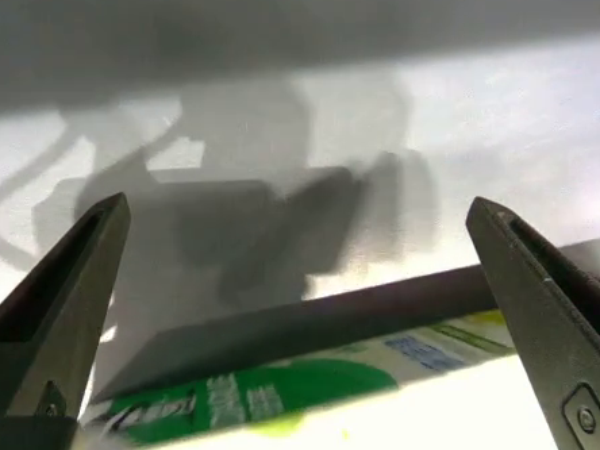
Find the depth of point column 18, row 157.
Options: 26.4 inches | 2.9 inches | 6.1 inches | 12.7 inches
Answer: 6.1 inches
Find the depth of point column 325, row 76.
Options: 12.5 inches | 7.1 inches | 4.0 inches | 2.3 inches
Answer: 7.1 inches
Find the depth of point column 580, row 7.
Options: 5.5 inches | 8.1 inches
Answer: 8.1 inches
Find the depth of point column 52, row 307.
Options: 3.3 inches | 6.8 inches | 1.6 inches
Answer: 3.3 inches
Find the depth of point column 318, row 88.
Options: 11.2 inches | 7.1 inches | 4.5 inches | 17.8 inches
Answer: 7.1 inches
Find the depth of point column 376, row 107.
Options: 7.3 inches | 5.1 inches
Answer: 7.3 inches
camera to point column 215, row 291 distance pls
Options: 4.3 inches | 6.9 inches
Answer: 6.9 inches
